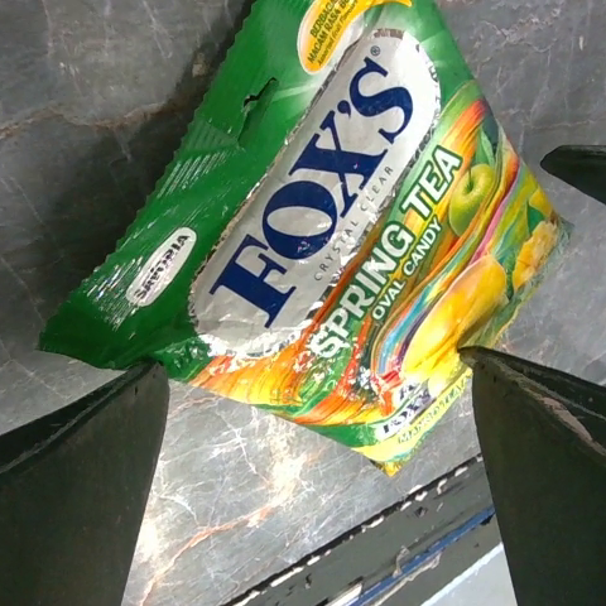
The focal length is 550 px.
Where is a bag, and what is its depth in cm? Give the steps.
Location: (344, 239)
Edge pixels: (232, 397), (456, 49)
Apparent size = √((456 - 232)² + (397 - 49)²) = 414 px
True size ≈ 11.9 cm
Distance from the camera = focal length · true size / apparent size = 550 · 11.9 / 414 = 15.8 cm
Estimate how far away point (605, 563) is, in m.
0.079
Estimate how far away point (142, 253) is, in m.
0.129
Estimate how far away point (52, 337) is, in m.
0.124
